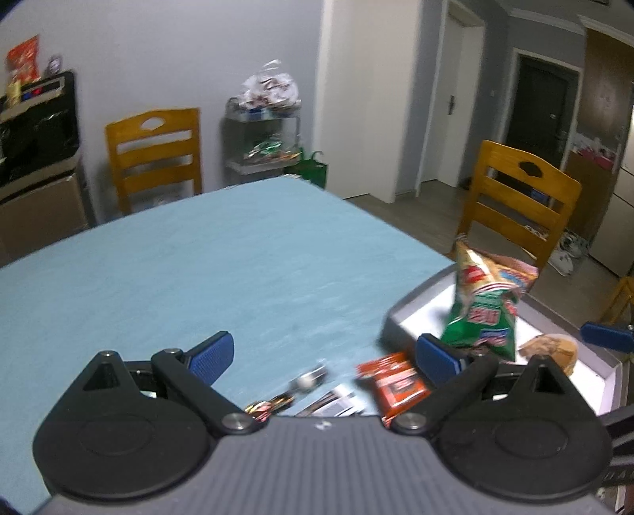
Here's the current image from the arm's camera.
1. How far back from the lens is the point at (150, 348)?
31.1 cm
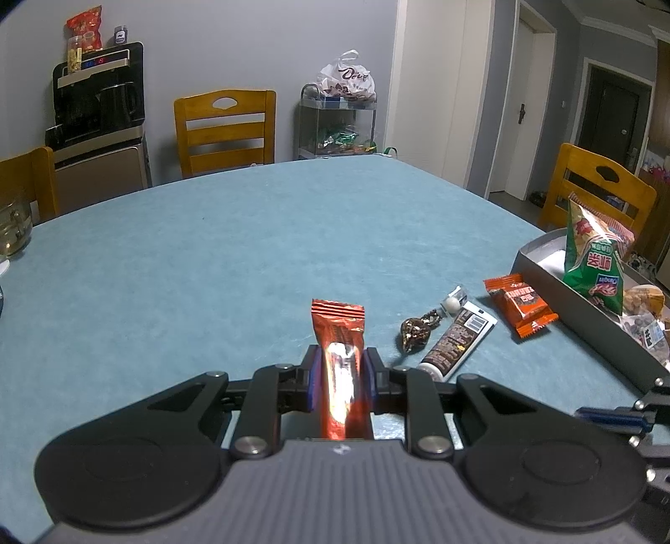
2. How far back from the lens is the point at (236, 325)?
26.1 cm
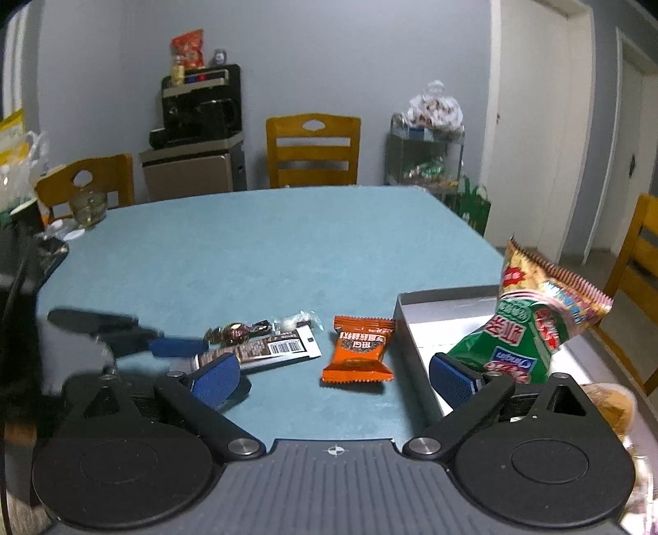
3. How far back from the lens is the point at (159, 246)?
47.4 cm
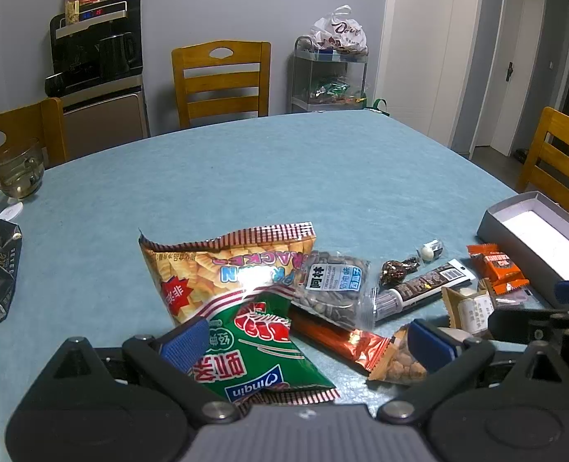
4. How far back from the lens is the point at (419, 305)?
30.2 cm
